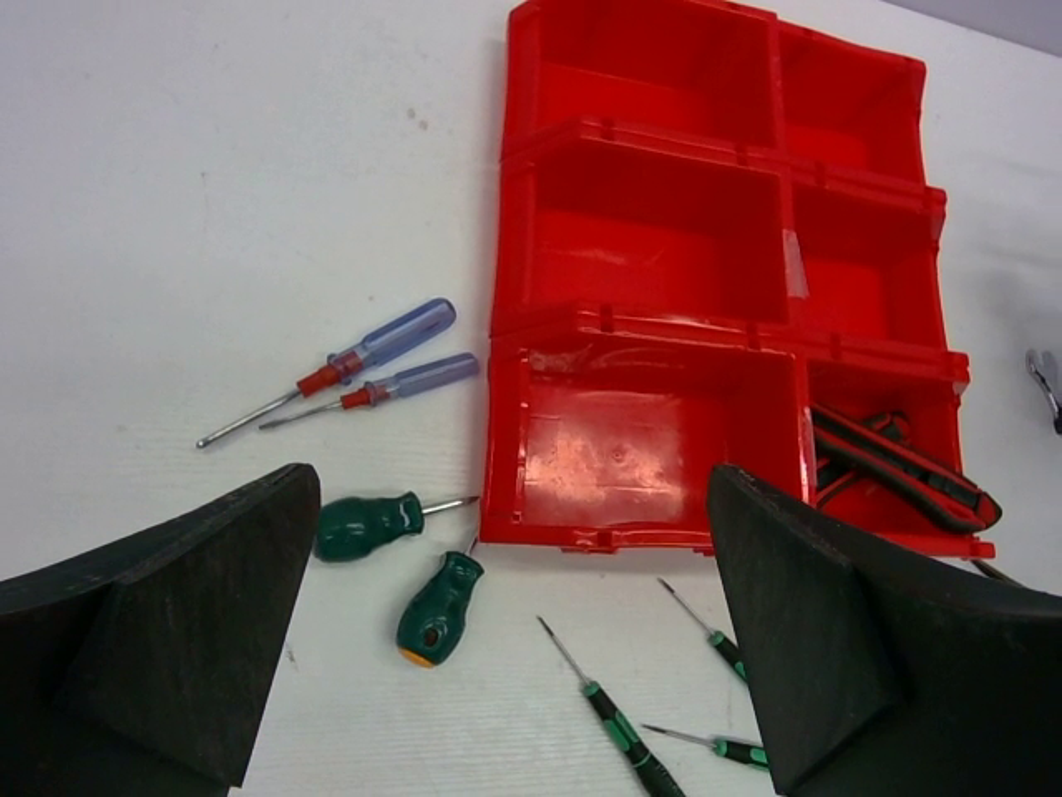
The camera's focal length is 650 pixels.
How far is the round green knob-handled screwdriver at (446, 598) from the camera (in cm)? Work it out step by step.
Real size ≈ 2.6 cm
Endpoints: (424, 587), (467, 609)
Size in pixels = √((467 - 424)² + (609 - 587)²) = 48 px
Distance = focal length · real size / size in pixels = 650 · 2.6 / 48 = 35.2 cm
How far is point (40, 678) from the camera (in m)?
0.067
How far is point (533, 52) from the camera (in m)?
0.416
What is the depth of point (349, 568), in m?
0.354
